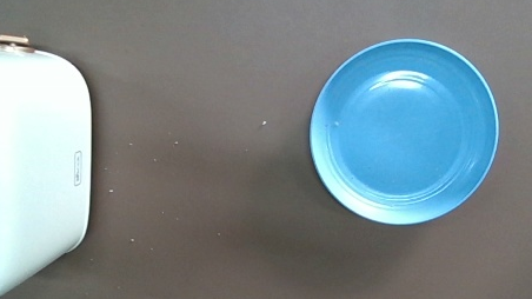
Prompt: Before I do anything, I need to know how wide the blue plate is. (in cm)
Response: Approximately 19.8 centimeters

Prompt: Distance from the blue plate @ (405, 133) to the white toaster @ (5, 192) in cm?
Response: Approximately 39.0 centimeters

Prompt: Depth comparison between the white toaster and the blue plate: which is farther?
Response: The blue plate

